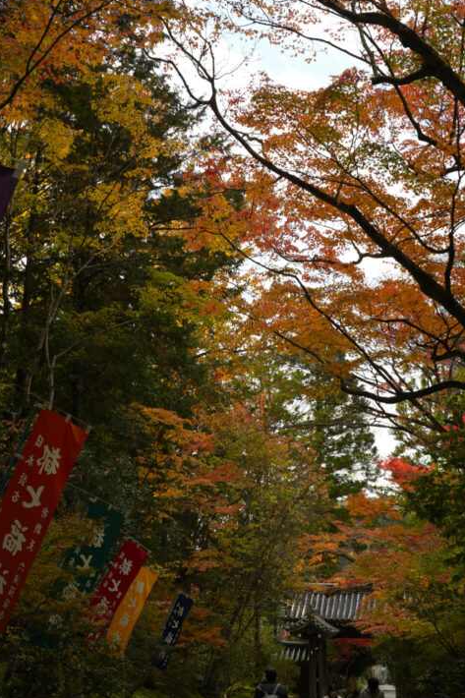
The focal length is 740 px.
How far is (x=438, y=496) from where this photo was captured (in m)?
7.60

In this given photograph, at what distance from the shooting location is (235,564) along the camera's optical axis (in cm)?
2105

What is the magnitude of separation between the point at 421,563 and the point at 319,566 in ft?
72.8

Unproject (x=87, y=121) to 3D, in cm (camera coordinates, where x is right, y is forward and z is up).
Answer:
(-320, 1606, 501)

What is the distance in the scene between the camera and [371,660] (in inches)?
1254

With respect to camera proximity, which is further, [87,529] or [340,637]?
[340,637]

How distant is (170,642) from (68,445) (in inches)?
351

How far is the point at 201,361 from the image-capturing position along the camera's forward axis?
1981 centimetres

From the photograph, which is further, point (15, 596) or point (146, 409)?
point (146, 409)

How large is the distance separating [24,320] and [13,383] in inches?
80.7

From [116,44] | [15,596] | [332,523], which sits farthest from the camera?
[332,523]

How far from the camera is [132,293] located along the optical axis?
1760 centimetres

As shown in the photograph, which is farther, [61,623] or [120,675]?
[120,675]

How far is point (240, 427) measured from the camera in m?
22.1

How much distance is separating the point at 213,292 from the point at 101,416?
612 cm

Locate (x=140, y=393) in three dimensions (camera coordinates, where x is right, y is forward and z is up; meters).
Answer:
(-2.17, 17.26, -1.05)

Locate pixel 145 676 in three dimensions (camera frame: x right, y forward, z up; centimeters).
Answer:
(-168, 1418, -626)

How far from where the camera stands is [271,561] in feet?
74.8

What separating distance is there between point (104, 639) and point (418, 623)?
601 centimetres

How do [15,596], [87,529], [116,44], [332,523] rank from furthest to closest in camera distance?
1. [332,523]
2. [116,44]
3. [87,529]
4. [15,596]

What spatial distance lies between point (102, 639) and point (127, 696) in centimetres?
568

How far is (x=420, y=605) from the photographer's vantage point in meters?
13.1

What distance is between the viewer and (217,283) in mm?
13236
